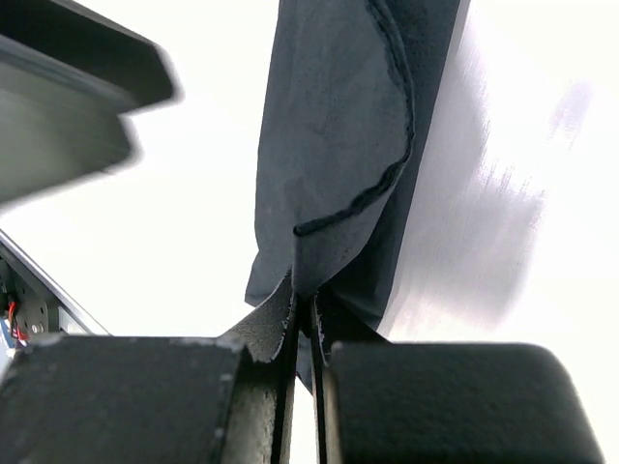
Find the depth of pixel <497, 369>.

The z-distance from the camera to pixel <497, 369> is 33 mm.

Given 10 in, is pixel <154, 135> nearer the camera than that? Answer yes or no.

yes

